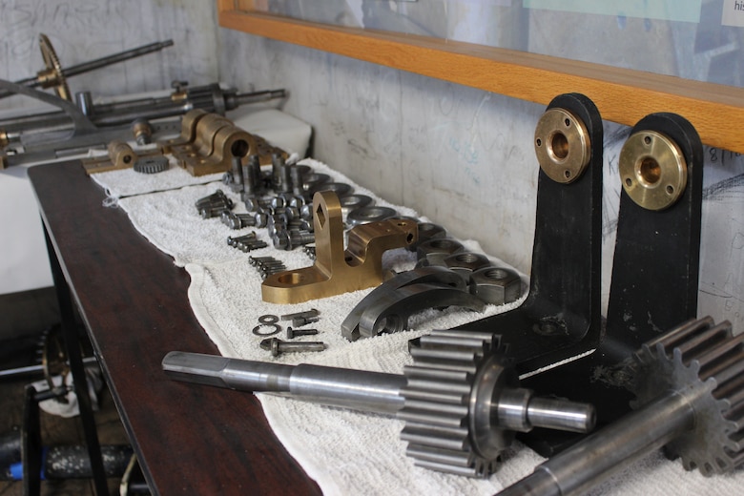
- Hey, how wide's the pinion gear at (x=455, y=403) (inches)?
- I'd estimate 4.6 inches.
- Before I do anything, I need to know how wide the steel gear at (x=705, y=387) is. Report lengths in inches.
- The steel gear at (x=705, y=387): about 5.0 inches.
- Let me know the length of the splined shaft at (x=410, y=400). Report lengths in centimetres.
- It comes to about 36.6 centimetres.
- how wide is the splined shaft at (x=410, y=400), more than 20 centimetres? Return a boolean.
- False
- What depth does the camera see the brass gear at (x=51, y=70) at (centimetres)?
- It's 249.4 centimetres away.
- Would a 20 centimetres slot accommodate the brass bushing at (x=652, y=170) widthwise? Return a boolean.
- True
